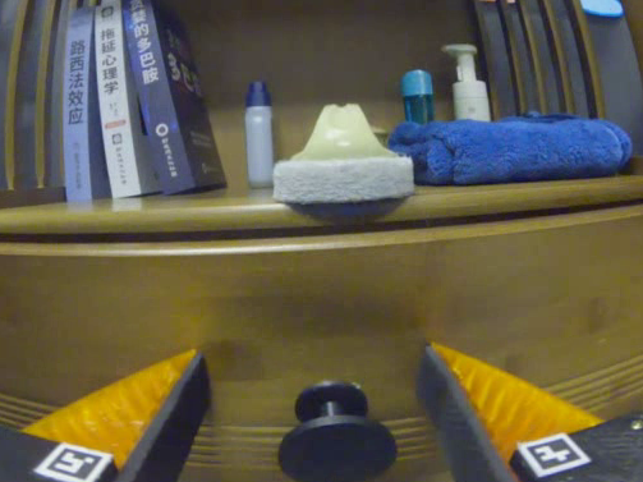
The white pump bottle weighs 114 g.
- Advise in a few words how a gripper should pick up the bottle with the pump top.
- Grip its body, avoiding the pump.
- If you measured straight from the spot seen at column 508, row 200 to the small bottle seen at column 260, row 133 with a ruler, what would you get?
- Roughly 31.6 cm.
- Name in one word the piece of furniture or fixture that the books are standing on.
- Shelf
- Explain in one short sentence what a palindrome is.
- A palindrome is a word or phrase that reads the same forwards and backwards.
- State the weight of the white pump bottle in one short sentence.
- The white pump bottle weighs 114 g.
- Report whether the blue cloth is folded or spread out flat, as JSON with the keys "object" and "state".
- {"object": "blue cloth", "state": "folded"}
